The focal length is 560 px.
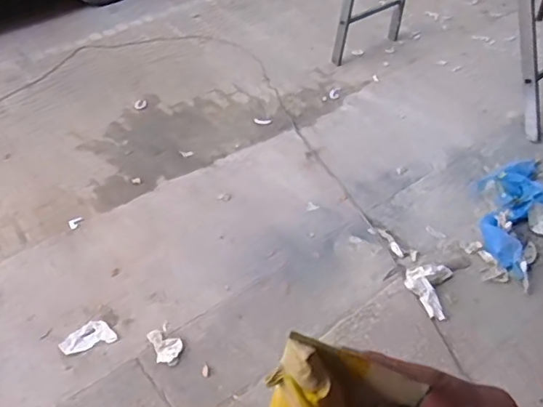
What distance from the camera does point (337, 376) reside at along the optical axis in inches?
10.97

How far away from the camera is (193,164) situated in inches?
106.66

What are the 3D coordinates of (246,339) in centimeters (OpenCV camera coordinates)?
(-8.3, 44.5, 182.5)

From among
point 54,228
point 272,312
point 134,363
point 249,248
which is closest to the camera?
point 134,363

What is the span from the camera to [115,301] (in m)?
1.987

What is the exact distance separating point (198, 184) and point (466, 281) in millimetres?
1243

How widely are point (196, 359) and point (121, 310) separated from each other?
37.2cm

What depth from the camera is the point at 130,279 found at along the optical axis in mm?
2069

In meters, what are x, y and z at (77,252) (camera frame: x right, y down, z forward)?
(-0.800, 0.202, 2.302)

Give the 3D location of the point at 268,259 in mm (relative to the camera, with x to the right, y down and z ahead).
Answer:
(-11, 206, 2065)

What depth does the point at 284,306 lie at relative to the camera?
1.942 m

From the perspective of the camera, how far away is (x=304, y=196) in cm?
233.3

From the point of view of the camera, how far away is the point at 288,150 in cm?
270.2

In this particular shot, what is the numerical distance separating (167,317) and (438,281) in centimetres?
92.9

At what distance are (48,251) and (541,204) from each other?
6.498 feet

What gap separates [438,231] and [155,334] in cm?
109.8

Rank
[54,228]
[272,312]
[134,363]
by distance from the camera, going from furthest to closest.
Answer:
[54,228] > [272,312] > [134,363]

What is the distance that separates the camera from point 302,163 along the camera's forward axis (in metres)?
2.553

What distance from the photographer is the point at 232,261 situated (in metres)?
2.071

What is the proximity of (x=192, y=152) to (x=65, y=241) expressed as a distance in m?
0.752

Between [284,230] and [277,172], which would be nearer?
[284,230]

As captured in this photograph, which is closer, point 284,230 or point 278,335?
point 278,335

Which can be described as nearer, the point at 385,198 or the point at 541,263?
the point at 541,263
